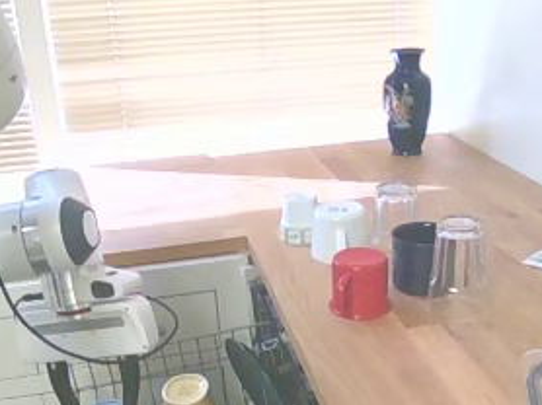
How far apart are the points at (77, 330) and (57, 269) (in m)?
0.136
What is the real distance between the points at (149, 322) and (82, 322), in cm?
9.2
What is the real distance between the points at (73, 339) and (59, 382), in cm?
7.3
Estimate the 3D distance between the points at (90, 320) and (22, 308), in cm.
11.4
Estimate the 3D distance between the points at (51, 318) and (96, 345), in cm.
7.5
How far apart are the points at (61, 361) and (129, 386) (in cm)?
10.6
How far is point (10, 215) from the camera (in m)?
0.903
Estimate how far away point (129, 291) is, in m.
1.002
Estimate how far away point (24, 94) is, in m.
0.772
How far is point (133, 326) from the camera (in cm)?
100.3
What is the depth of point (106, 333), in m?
1.019
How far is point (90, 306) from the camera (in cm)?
101.8
